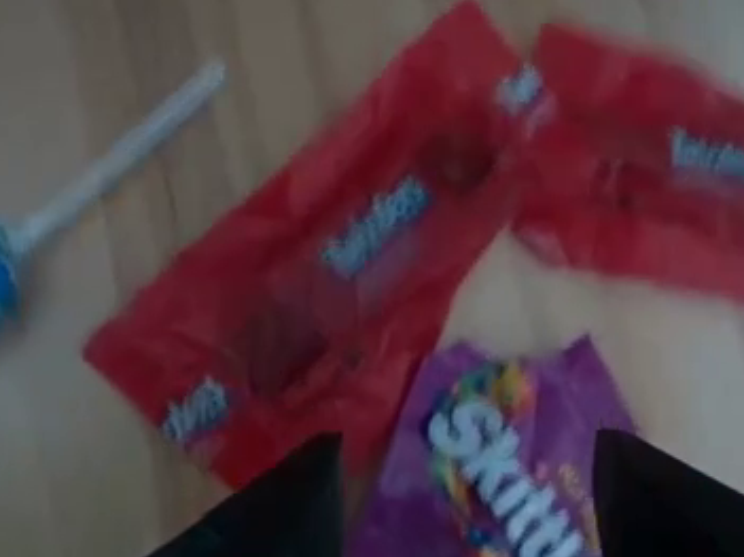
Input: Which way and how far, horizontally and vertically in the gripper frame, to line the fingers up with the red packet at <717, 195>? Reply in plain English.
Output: Aligning the claw with the red packet at <717, 195> in the tool frame takes 7.0 cm to the right and 3.0 cm up.
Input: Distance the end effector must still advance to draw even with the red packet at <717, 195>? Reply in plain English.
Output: Counting only the direction the gripper points, the red packet at <717, 195> is ahead of the jaw tips by 7.5 cm.
